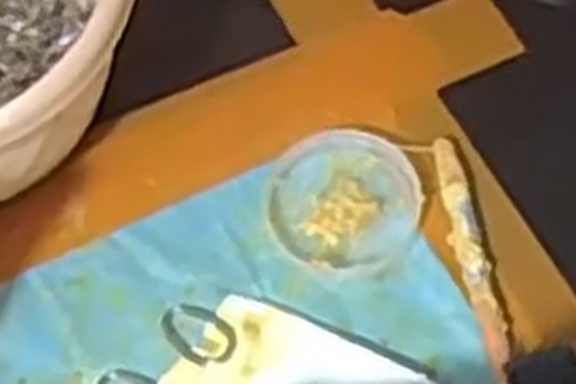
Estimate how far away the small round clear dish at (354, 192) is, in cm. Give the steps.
Opposite edges: (266, 200), (423, 200)
Real size ≈ 6.6 cm
Size in pixels = 423 - 266 = 157 px
Focal length ≈ 1320 px
Depth = focal length · real size / size in pixels = 1320 · 6.6 / 157 = 55.5 cm
